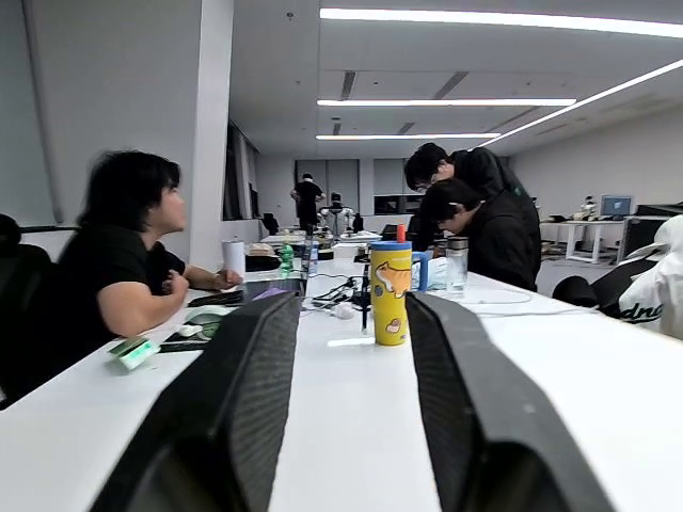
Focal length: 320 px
(1) Camera distance of the yellow cup at (390, 292)?
A: 426 mm
B: 194 mm
C: 288 mm
D: 632 mm
Solution: D
(2) How far does the camera sit from the point at (160, 301)?
A: 840 mm
B: 1462 mm
Solution: A
(3) which one is more distant the point at (271, 318) or the point at (522, 473)
A: the point at (522, 473)
B: the point at (271, 318)
Solution: B
(4) Which is the closer of the two, the point at (144, 228) or the point at (284, 315)?
A: the point at (144, 228)
B: the point at (284, 315)
Solution: B
(5) Find the depth of the point at (409, 248).
A: 356 mm
B: 625 mm
C: 1098 mm
D: 1928 mm
Solution: B
(6) In the actual world, the point at (144, 228) is how far from the point at (271, 318)?
A: 1541 mm
B: 1074 mm
Solution: B
(7) What's the as-the-crow-flies distance from the yellow cup at (390, 292) to the point at (284, 315)?
A: 556 mm
B: 1018 mm
C: 304 mm
Solution: A
(8) Looking at this photo, what's the depth of the point at (266, 361)?
A: 145 mm
B: 71 mm
Solution: B
